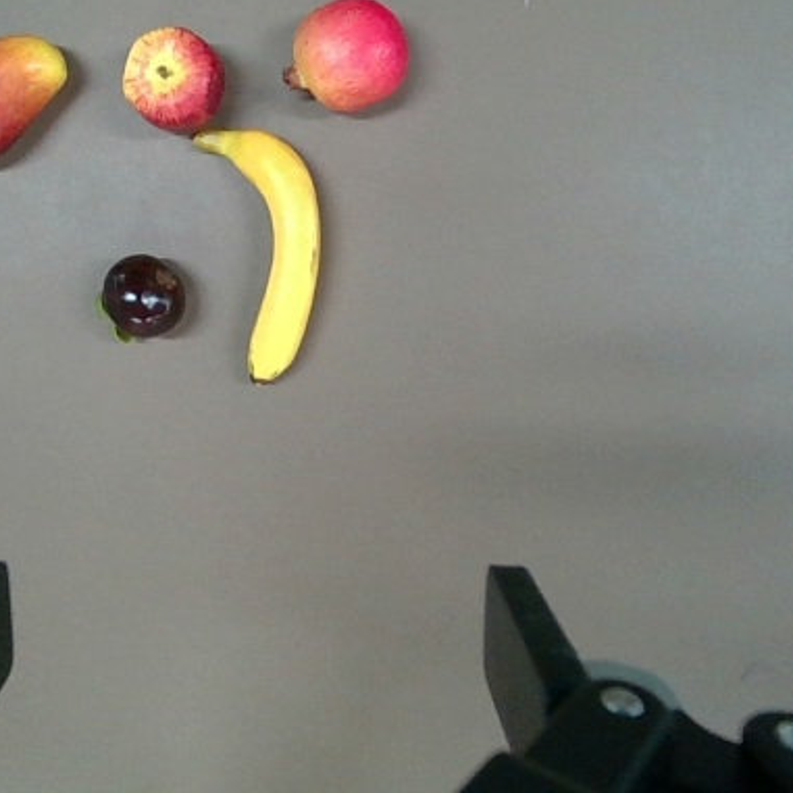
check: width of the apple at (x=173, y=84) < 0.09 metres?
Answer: yep
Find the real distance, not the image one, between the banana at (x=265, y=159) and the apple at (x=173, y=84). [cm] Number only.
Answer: 8.1
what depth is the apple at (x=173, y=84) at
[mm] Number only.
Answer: 543
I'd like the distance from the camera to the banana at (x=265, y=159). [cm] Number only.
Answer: 57.3
